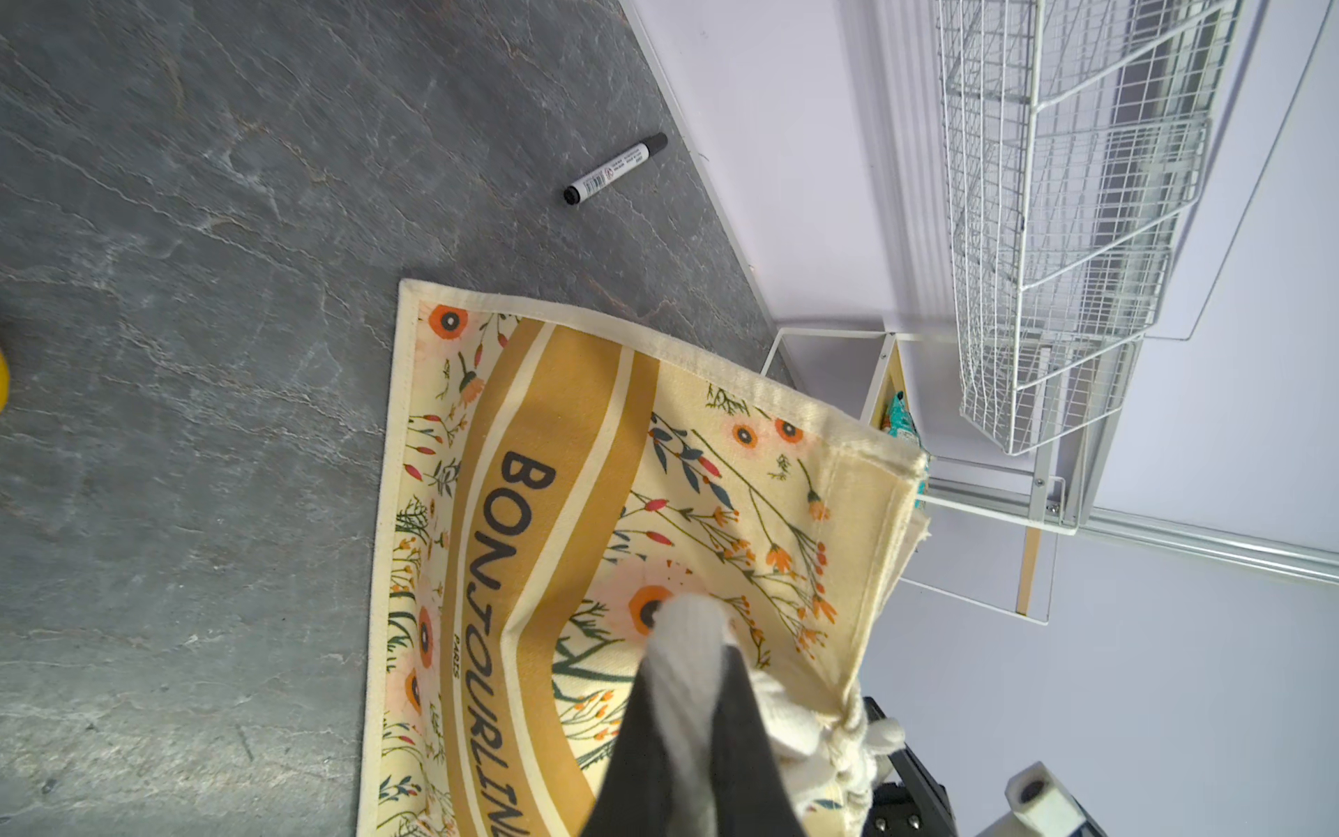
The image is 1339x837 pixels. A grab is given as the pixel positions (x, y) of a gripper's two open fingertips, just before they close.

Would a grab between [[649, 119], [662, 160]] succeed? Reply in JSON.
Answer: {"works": false, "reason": "off_balance"}

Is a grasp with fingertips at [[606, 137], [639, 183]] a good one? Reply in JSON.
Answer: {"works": true}

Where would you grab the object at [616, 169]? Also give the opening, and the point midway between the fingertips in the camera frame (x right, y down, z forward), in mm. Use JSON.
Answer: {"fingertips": [[609, 143], [625, 186]], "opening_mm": 35, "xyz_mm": [-53, -207, 420]}

